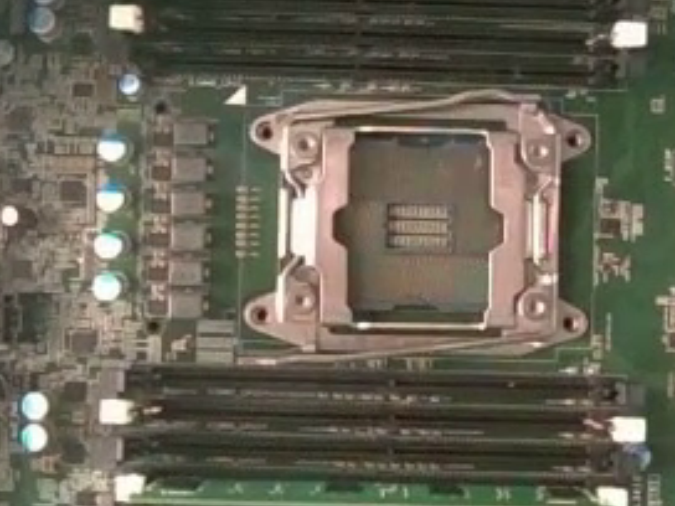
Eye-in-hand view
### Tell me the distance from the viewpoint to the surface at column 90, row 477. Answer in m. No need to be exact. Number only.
0.30

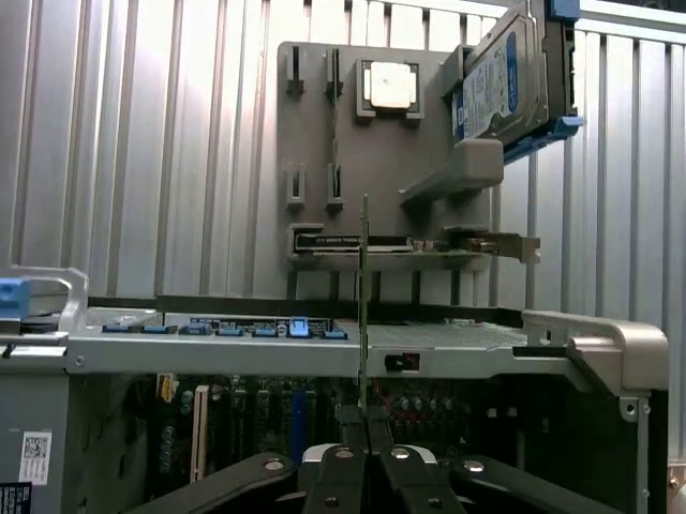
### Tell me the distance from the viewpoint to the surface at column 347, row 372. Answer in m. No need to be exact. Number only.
0.23

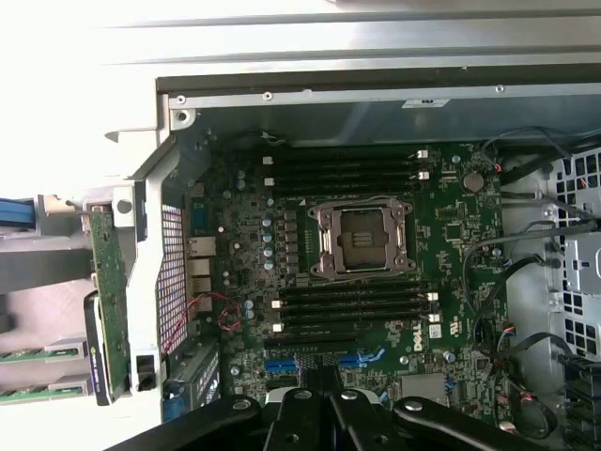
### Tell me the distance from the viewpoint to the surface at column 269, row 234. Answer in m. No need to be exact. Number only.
0.35

